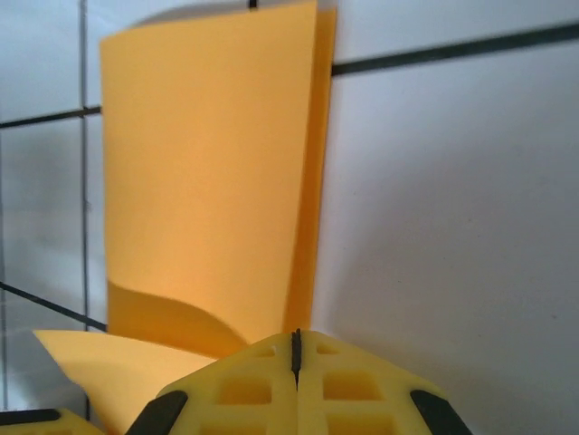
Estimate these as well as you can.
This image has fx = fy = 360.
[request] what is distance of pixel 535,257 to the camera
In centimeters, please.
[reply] 7.5
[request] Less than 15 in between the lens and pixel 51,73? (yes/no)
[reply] Yes.
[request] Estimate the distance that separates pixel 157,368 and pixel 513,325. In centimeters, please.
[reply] 12.3
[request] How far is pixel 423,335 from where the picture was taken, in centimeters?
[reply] 8.9
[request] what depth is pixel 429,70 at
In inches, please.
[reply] 3.3
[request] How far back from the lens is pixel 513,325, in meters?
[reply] 0.078
